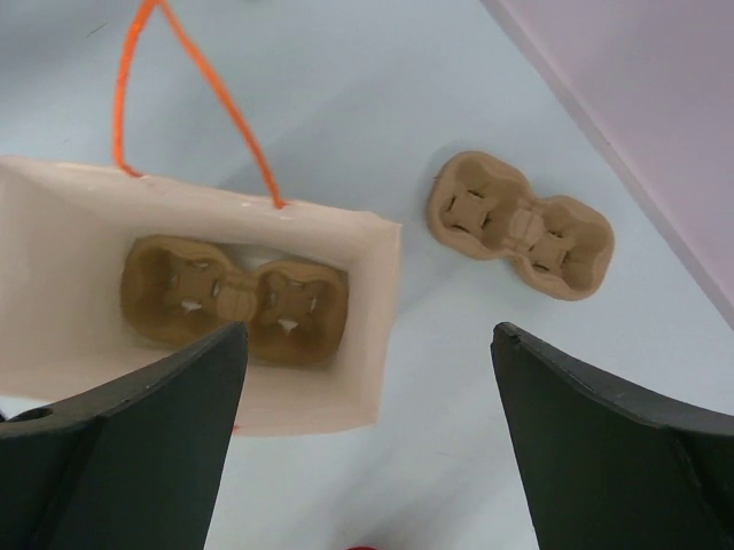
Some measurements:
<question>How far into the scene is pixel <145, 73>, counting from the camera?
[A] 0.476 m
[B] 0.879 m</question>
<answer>A</answer>
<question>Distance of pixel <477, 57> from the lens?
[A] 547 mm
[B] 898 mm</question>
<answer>A</answer>
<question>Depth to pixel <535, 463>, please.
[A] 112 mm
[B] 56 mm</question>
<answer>A</answer>
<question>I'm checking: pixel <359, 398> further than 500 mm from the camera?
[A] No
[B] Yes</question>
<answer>A</answer>
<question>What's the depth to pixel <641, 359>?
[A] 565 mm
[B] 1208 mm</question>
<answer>A</answer>
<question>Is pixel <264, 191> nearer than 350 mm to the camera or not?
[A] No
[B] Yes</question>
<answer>A</answer>
